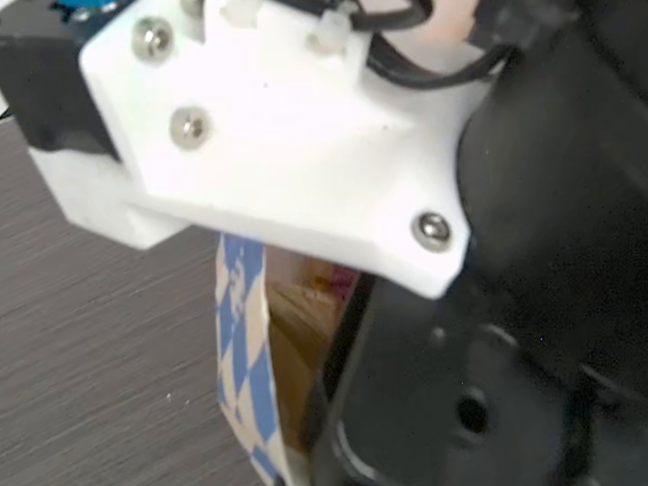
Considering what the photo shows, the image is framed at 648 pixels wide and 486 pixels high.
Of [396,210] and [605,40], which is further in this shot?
[396,210]

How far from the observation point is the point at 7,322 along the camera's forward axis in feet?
1.366

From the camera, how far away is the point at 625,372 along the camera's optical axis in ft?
0.269

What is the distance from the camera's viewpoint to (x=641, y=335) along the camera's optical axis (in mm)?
76

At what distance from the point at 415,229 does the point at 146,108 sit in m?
0.049

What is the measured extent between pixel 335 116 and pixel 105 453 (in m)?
0.324

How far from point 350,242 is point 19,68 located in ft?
0.218

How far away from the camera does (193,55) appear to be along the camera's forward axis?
4.06 inches

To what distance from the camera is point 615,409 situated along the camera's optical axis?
0.282ft

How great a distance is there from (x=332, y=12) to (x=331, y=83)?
0.011 metres

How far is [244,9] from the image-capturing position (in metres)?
0.094

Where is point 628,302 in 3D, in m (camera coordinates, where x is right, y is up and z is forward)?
(0.036, -0.006, 0.073)

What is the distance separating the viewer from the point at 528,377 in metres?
0.086

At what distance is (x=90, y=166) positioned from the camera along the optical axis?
0.116 m

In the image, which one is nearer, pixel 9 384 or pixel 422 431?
pixel 422 431

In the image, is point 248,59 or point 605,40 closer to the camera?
point 605,40

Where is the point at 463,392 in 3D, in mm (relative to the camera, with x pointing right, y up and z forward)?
(18, -17, 82)
